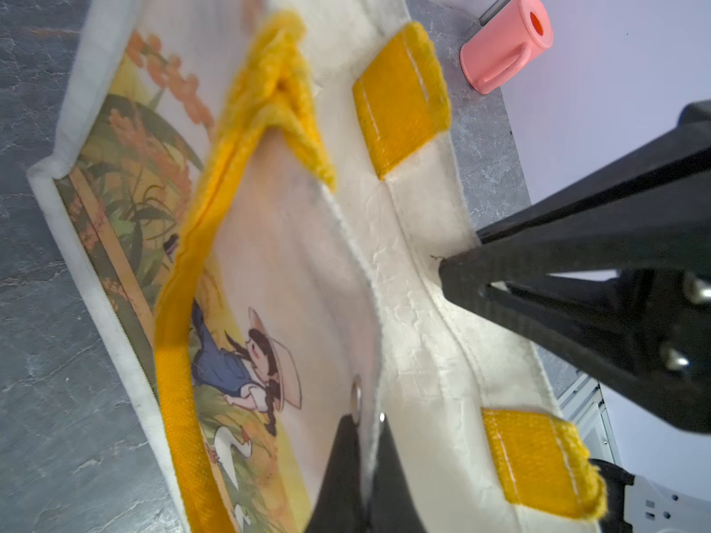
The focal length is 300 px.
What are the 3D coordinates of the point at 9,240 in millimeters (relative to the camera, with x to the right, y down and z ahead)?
(-241, -17, 206)

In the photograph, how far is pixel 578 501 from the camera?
0.374 feet

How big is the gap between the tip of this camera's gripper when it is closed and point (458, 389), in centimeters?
5.2

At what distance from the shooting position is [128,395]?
22.7 cm

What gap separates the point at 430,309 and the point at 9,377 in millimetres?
274

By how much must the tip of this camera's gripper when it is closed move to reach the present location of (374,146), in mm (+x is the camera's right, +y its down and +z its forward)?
(8, -91, 16)

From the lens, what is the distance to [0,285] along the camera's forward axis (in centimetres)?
20.0

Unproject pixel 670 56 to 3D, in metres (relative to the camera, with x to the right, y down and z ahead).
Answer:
(0.494, -0.309, 0.467)

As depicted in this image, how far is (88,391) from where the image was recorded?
0.216 metres

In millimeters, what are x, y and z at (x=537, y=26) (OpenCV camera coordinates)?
(313, -386, 509)

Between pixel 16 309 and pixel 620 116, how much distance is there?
81.3 cm

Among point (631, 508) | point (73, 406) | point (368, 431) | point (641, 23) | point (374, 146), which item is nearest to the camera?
point (368, 431)

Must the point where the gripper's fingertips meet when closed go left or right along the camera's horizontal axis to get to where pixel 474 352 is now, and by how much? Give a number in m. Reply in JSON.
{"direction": "right", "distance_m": 0.049}

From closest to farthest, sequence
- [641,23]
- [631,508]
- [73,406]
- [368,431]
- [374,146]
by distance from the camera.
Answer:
[368,431], [374,146], [73,406], [631,508], [641,23]

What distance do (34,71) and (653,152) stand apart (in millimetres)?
374

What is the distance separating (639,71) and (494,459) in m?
0.669

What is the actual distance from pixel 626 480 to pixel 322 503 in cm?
42.7

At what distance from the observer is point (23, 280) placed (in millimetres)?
206

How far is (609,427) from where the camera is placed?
2.070 feet

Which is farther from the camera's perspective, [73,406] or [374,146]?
[73,406]

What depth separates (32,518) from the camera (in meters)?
0.192

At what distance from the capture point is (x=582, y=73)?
543mm

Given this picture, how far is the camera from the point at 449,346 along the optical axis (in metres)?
0.124

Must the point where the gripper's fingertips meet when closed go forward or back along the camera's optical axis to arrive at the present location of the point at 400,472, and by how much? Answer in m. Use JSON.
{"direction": "back", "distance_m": 0.029}

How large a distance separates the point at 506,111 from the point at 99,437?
774 mm

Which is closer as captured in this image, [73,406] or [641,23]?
[73,406]
